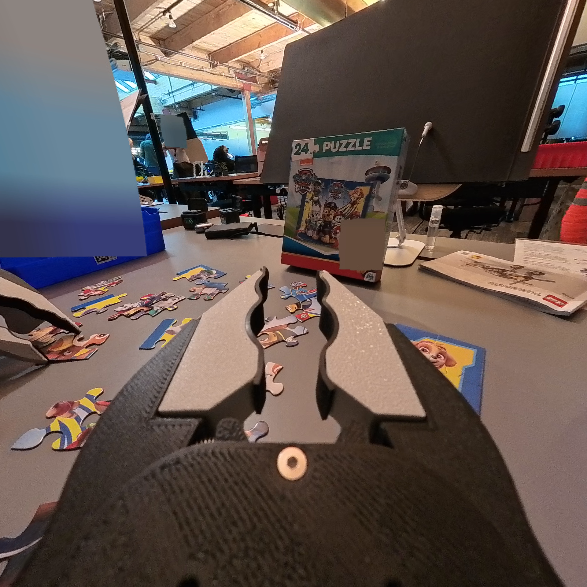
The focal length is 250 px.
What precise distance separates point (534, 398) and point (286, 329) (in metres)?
0.235

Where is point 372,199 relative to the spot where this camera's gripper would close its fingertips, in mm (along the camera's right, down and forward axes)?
(116, -123, 209)

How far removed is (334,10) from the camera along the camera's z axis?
3.441m

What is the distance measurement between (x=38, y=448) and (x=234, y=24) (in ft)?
23.372

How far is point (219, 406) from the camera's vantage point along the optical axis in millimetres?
64

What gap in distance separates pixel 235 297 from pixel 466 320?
12.02 inches

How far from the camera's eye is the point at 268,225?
804 millimetres

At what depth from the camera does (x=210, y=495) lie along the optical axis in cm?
4.5

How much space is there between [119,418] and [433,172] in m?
0.442

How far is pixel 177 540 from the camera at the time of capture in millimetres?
40

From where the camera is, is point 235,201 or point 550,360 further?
point 235,201

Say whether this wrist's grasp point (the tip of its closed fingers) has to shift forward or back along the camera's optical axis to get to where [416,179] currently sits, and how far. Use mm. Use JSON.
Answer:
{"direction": "forward", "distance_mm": 222}

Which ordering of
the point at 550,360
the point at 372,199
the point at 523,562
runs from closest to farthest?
1. the point at 523,562
2. the point at 550,360
3. the point at 372,199

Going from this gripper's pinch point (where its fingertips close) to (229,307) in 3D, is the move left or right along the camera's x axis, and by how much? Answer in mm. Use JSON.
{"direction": "left", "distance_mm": 26}

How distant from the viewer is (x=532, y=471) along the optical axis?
0.157 meters

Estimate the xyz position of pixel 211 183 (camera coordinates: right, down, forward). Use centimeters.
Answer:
(-89.2, -118.7, 266.6)

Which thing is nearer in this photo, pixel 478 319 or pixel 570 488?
pixel 570 488

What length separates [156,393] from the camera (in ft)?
0.221

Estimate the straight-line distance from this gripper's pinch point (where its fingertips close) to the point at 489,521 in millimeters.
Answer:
127

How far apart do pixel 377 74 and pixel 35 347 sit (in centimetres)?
60.8

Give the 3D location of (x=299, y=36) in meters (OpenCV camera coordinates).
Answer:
(0.111, -5.034, 4.830)

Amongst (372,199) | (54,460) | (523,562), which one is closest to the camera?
(523,562)

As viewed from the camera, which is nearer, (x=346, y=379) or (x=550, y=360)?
(x=346, y=379)

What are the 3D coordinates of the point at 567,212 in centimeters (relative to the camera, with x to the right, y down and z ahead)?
(203.7, -60.0, 182.8)

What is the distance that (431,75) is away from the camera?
14.15 inches

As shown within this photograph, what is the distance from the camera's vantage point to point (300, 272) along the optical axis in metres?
0.456

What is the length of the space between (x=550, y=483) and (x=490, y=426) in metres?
0.038
